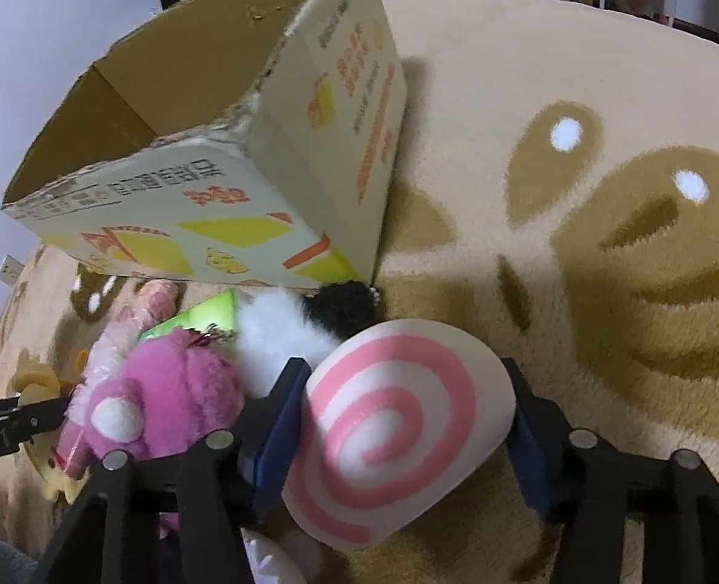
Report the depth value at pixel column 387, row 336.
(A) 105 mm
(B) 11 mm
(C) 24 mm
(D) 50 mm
(A) 105 mm
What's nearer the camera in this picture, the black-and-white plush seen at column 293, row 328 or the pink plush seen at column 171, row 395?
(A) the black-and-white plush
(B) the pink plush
(B) the pink plush
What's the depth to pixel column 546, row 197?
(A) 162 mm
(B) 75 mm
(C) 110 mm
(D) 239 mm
(A) 162 mm
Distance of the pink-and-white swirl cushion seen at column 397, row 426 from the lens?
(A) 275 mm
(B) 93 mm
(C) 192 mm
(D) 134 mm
(B) 93 mm
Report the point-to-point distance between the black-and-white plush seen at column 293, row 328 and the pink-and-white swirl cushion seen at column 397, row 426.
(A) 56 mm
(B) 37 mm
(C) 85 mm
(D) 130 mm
(A) 56 mm
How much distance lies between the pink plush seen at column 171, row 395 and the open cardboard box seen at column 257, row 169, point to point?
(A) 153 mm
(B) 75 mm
(B) 75 mm
